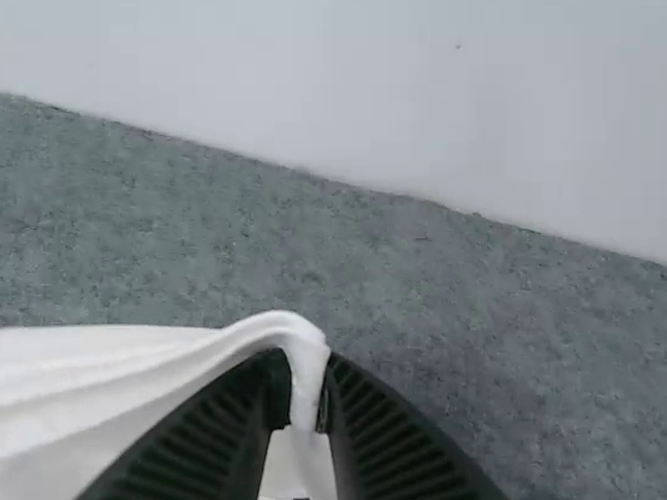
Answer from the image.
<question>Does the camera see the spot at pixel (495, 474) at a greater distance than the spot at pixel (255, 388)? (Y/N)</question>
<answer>Y</answer>
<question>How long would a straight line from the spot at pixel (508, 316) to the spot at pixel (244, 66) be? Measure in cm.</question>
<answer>About 25.2 cm.</answer>
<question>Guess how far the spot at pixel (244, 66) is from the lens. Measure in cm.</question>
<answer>37.1 cm.</answer>
